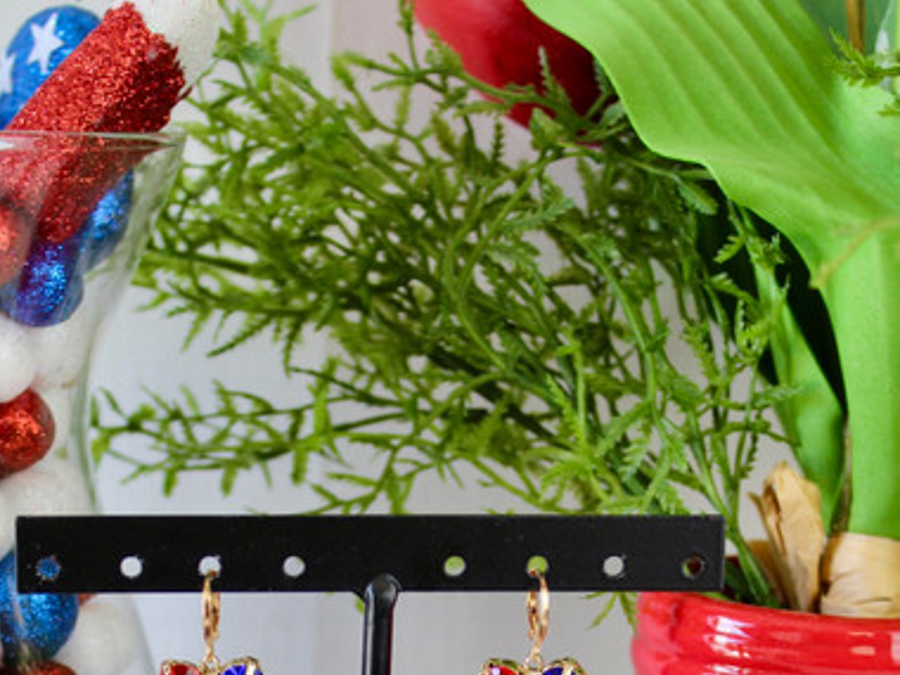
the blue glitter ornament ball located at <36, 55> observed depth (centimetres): 52.1
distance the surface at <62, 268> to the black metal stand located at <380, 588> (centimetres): 7.9
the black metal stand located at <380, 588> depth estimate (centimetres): 46.5
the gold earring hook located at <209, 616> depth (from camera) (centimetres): 45.2
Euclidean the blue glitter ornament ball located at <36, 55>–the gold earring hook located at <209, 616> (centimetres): 12.9
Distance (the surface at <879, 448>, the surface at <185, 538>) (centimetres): 13.0
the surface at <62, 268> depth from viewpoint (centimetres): 48.5
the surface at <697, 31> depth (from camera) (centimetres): 48.7
